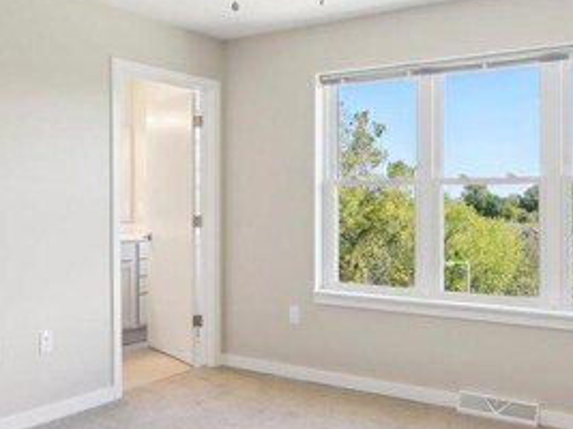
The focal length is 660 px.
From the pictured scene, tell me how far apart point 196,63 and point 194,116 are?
0.41 metres

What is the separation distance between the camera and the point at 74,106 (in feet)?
12.6

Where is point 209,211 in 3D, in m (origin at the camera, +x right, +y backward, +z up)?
(-0.56, -4.85, 0.03)

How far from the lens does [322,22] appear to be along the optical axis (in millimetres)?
4374

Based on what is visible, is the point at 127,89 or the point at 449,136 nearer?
the point at 449,136

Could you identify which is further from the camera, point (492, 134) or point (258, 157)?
point (258, 157)

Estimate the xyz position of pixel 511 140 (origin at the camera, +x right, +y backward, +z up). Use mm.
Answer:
(1313, -3814, 432)

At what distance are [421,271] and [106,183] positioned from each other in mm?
2015

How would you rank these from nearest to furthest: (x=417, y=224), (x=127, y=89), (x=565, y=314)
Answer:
(x=565, y=314), (x=417, y=224), (x=127, y=89)

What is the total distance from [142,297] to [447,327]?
280 centimetres

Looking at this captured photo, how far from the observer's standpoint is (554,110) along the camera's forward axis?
12.0ft

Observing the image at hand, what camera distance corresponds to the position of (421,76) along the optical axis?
13.5 ft

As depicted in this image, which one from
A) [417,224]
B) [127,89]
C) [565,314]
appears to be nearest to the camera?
[565,314]

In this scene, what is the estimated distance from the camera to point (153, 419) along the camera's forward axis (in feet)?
12.2

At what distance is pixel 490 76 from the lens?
12.8ft

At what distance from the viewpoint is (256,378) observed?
4537 millimetres

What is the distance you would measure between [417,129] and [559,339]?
1506mm

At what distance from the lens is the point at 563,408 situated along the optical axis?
3537 mm

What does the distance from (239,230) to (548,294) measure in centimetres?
218

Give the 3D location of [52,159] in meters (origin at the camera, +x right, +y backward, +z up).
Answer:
(-1.30, -3.74, 0.31)

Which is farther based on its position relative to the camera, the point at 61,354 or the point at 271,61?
the point at 271,61

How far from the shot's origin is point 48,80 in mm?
3710

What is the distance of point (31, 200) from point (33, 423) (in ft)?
3.94
